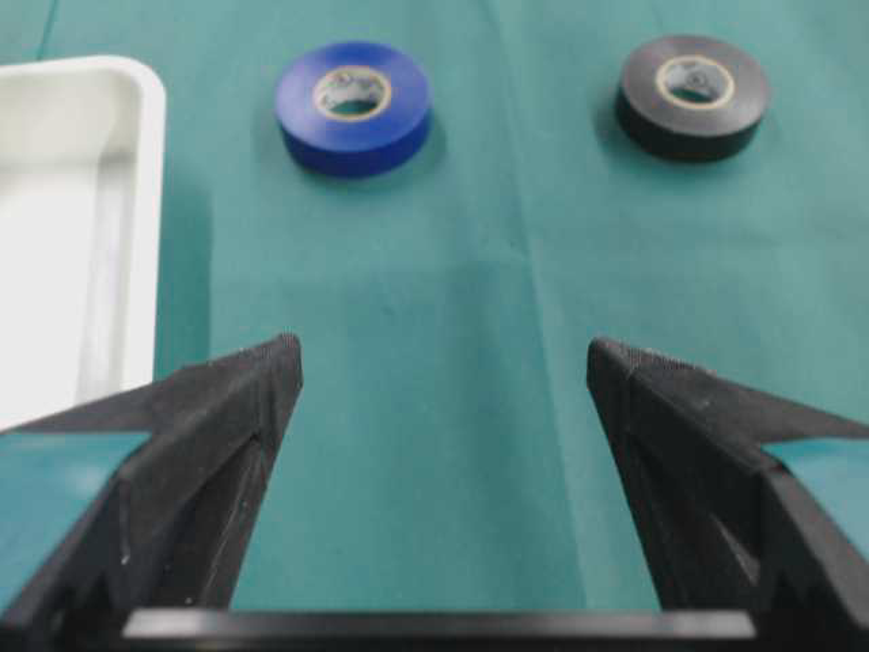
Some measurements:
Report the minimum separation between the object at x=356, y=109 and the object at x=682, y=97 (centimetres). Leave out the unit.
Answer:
9.2
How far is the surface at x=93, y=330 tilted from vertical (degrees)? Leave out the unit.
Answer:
88
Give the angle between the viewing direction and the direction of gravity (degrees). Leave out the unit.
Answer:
33
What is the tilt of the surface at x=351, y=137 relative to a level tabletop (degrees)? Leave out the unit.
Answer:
1
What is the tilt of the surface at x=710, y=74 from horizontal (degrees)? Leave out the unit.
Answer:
10
